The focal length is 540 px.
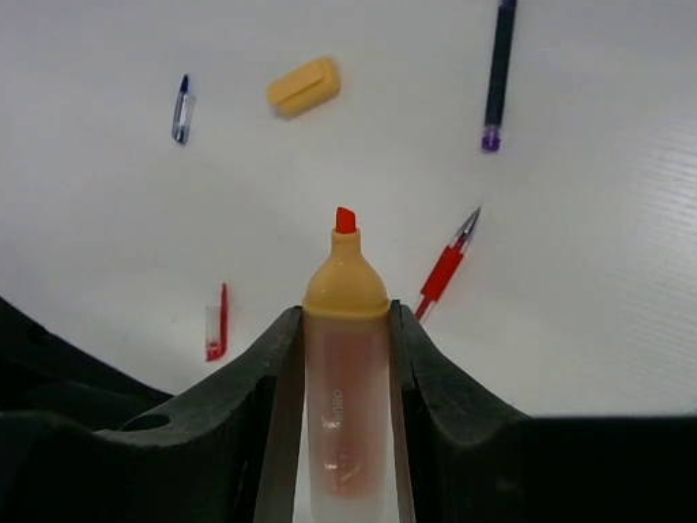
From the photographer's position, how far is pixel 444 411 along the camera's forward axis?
0.078m

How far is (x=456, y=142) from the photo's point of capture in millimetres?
289

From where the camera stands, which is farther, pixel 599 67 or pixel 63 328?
pixel 63 328

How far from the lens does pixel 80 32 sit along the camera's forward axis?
45.3cm

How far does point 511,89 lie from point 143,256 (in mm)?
272

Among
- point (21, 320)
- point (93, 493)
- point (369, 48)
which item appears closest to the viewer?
point (93, 493)

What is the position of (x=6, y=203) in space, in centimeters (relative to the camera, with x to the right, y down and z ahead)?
(-29.8, -5.1, 47.5)

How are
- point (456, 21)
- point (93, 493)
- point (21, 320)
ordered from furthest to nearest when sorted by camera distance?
1. point (456, 21)
2. point (21, 320)
3. point (93, 493)

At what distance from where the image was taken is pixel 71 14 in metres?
0.462

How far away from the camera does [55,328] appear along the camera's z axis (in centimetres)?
42.7

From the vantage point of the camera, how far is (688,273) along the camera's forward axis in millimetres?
232

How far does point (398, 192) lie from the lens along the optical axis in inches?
11.88

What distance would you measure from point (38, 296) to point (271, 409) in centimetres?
42.2

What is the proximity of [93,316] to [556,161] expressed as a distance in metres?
0.340

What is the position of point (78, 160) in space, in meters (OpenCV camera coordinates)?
(-0.217, -0.082, 0.436)

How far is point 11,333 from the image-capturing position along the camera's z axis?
0.171 m

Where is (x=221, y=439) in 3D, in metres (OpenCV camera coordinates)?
(-0.015, 0.021, 0.066)

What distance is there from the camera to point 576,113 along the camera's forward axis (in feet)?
0.857

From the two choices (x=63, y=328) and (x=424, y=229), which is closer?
(x=424, y=229)

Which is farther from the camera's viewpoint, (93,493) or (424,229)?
(424,229)

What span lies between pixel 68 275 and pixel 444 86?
32.0cm

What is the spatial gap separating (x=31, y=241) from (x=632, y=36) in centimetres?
45.7

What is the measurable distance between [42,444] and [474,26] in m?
0.305
